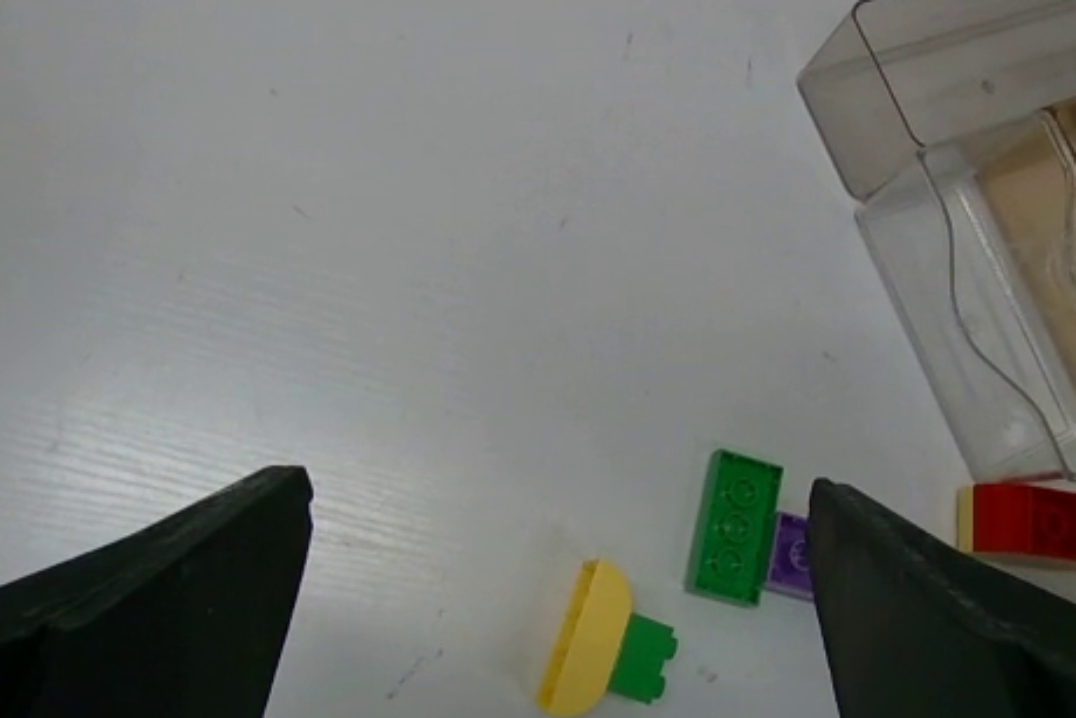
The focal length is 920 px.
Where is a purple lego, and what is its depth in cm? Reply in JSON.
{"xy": [789, 576], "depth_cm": 40.1}
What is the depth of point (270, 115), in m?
0.402
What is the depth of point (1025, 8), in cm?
51.5
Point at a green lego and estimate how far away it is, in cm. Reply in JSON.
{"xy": [737, 518], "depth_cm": 40.9}
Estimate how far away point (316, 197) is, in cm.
39.9
